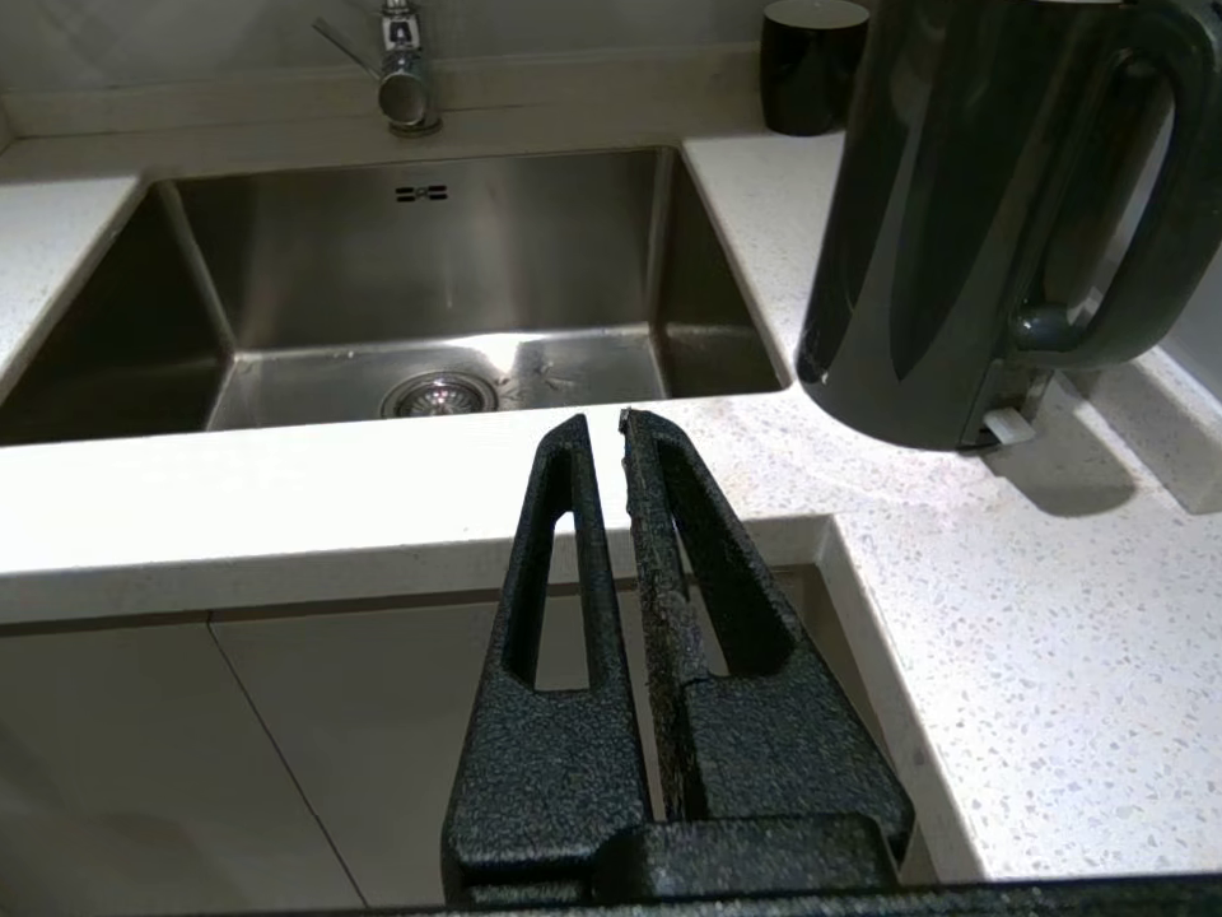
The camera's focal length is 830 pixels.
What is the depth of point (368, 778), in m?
0.588
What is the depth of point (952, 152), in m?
0.345
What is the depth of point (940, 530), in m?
0.403
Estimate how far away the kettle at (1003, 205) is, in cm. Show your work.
Real span: about 15.6 cm
Opposite edges: (840, 171), (1215, 251)
Apparent span = sqrt((1215 - 840)^2 + (251 - 171)^2) = 383 px
Depth = focal length * real span / apparent span = 830 * 15.6 / 383 = 33.8 cm
